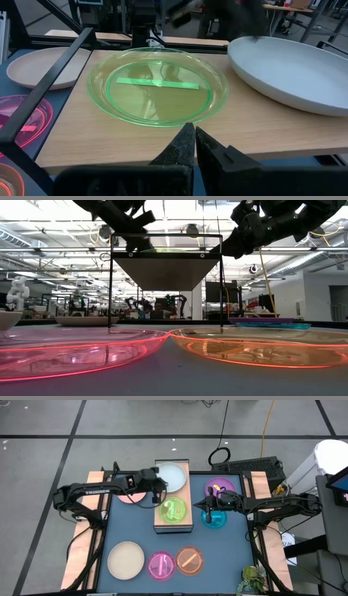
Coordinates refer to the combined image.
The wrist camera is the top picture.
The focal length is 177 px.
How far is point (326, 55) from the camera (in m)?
0.273
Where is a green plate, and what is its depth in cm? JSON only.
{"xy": [157, 86], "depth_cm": 20.8}
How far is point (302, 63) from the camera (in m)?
0.284
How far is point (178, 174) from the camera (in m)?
0.036
